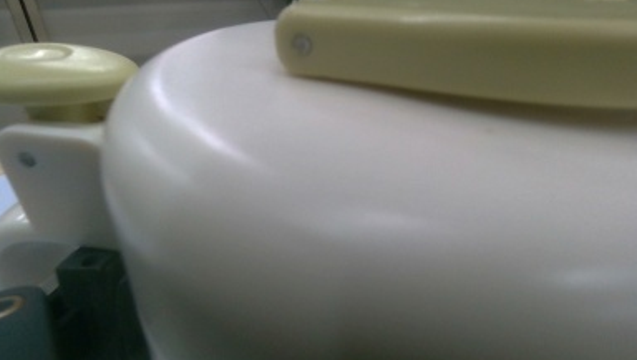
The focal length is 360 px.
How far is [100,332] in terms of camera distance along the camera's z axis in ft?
0.228

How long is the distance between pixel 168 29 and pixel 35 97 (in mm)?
1357

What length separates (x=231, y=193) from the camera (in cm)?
5.0

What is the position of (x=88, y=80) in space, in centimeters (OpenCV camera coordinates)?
(-4.5, -2.0, 7.1)

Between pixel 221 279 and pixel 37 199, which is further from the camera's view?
pixel 37 199

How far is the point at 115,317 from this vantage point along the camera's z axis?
0.069 m

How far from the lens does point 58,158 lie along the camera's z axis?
0.072 metres

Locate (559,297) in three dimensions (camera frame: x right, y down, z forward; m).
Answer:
(0.027, 0.013, 0.040)

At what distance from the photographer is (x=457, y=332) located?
41 mm

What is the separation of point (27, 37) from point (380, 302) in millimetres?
1370

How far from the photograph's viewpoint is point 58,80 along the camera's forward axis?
70mm

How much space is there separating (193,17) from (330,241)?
141.4cm

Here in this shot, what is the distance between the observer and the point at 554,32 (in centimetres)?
5.3

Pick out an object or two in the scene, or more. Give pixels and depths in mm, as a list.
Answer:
- cream knob (52, 72): 70 mm
- cream handle (486, 43): 57 mm
- white lid (389, 226): 45 mm

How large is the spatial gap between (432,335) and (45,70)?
8.2 cm

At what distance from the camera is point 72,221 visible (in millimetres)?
77

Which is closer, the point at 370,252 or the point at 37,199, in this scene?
the point at 370,252

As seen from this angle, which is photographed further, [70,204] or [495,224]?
[70,204]
